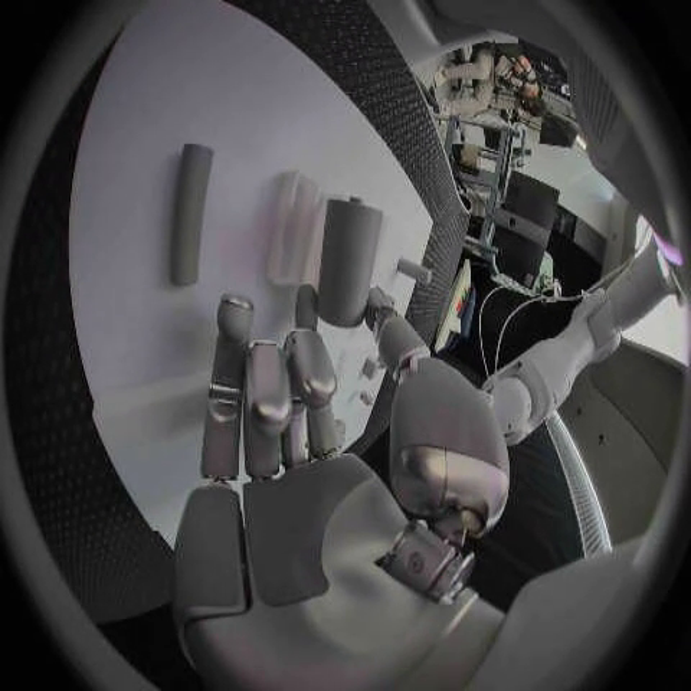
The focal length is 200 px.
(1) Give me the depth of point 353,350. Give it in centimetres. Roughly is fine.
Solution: 25 centimetres
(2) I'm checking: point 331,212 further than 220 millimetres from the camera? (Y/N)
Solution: N
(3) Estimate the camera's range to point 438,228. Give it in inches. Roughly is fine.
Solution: 13 inches
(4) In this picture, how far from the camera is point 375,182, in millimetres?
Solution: 156 millimetres
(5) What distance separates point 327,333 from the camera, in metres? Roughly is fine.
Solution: 0.19 metres
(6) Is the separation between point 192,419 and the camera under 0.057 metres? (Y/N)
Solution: N
